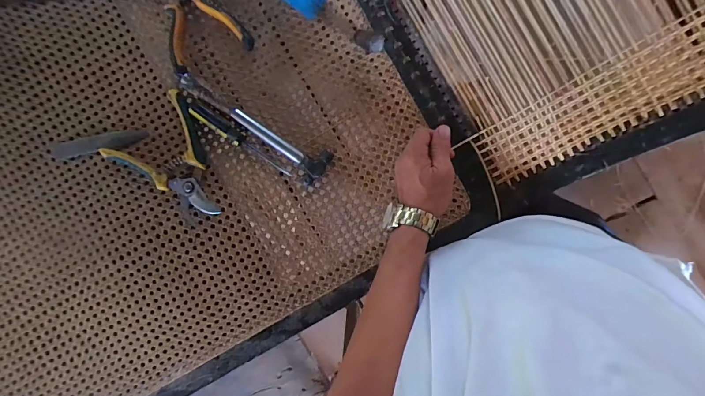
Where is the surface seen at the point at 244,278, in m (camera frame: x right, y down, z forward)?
(-0.160, 0.118, 0.504)

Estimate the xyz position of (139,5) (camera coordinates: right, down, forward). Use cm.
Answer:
(-30.7, -27.8, 49.2)

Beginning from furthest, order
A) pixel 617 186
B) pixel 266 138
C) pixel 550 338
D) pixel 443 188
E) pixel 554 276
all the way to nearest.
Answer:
1. pixel 617 186
2. pixel 266 138
3. pixel 443 188
4. pixel 554 276
5. pixel 550 338

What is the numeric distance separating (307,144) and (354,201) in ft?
0.35

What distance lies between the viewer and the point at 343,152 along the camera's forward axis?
0.49m

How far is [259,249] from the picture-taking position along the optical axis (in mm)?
506

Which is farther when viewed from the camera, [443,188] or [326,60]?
[326,60]

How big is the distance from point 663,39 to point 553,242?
276 millimetres

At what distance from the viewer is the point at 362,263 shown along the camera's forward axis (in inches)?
19.65

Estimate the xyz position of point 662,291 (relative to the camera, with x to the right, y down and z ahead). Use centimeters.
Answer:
(22.9, 6.9, 25.2)

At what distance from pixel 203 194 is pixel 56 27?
0.33 m

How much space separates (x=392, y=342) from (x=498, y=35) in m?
0.42

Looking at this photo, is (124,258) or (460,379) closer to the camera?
(460,379)

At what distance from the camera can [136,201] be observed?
1.626 ft

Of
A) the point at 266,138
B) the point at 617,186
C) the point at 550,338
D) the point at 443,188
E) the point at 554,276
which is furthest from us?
the point at 617,186

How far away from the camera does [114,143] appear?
19.47 inches

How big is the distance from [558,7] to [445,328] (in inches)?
16.44

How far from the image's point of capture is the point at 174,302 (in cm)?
50.1

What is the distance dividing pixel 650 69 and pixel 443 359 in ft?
1.36

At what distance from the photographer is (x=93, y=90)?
49.8cm

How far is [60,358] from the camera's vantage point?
507 mm

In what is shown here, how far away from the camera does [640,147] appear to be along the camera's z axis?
43.2 centimetres

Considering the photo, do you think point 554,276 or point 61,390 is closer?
point 554,276
